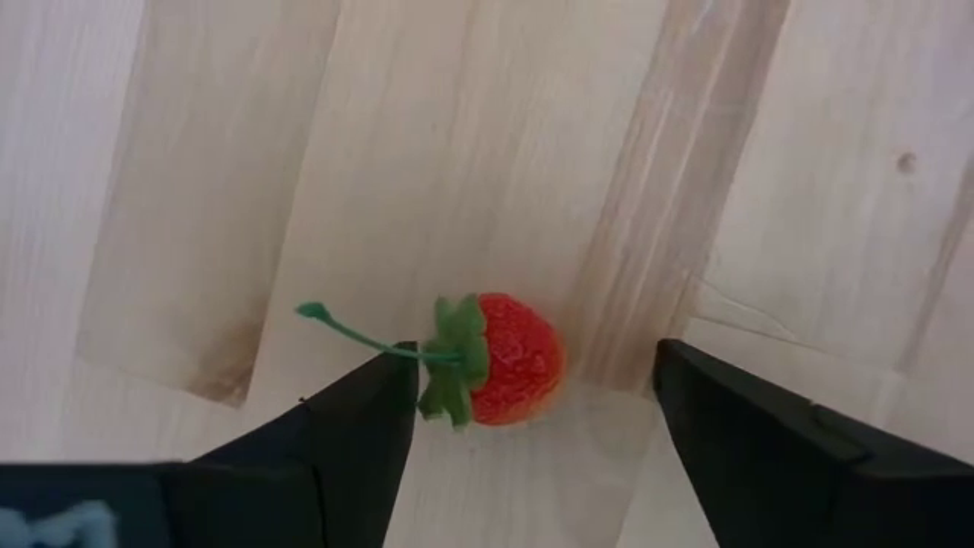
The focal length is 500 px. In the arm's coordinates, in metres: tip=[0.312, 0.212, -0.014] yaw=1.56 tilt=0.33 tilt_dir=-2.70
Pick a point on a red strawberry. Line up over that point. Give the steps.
Red strawberry: pixel (510, 361)
Spot straight below the gripper: (537, 362)
Error right in the picture ≈ -0.004 m
Error up in the picture ≈ 0.003 m
Picture right, in the arm's axes = (cos(yaw), sin(yaw)) = (cos(1.56), sin(1.56)) = (0.011, 1.000)
Picture up, in the arm's axes = (-sin(yaw), cos(yaw)) = (-1.000, 0.011)
Move = error right × picture right + error up × picture up = -0.004 × (0.011, 1.000) + 0.003 × (-1.000, 0.011) = (-0.003, -0.004) m
Goal = tip + move = (0.312, 0.212) + (-0.003, -0.004) = (0.309, 0.208) m
Distance to move = √((-0.003)² + (-0.004)²) = 0.005 m
Lined up already (within 0.02 m)? 0.005 < 0.02, so yes
